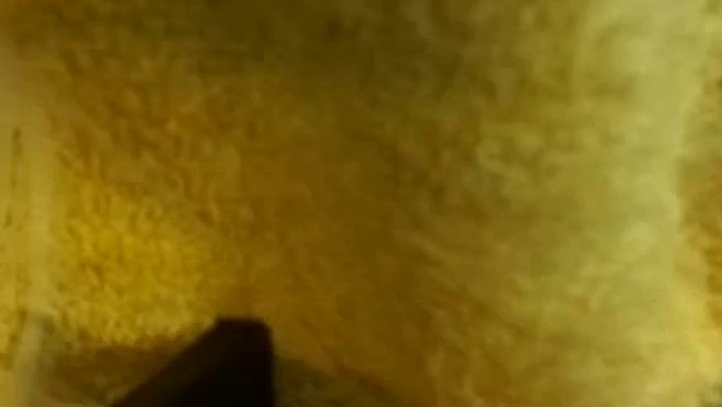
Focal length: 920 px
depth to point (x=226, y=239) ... 128 millimeters
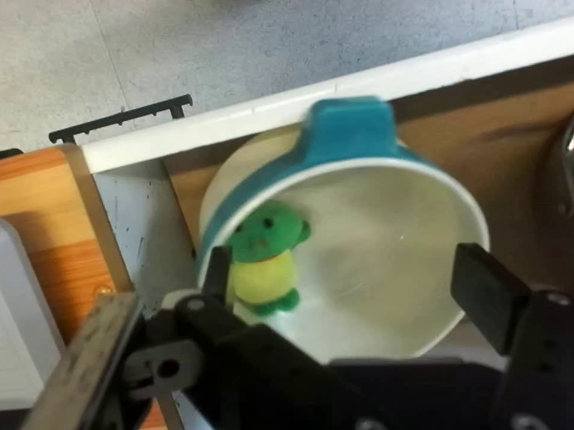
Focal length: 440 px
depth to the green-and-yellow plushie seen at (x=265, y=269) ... 204 millimeters
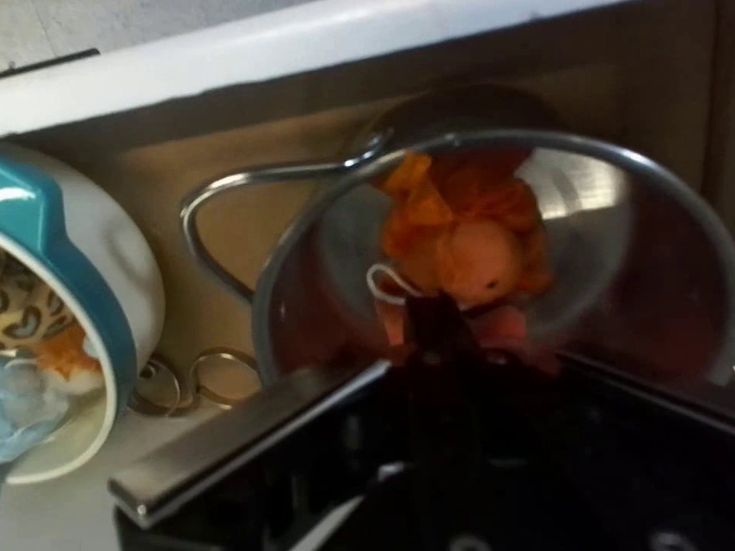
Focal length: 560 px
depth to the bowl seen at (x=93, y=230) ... 192 millimeters
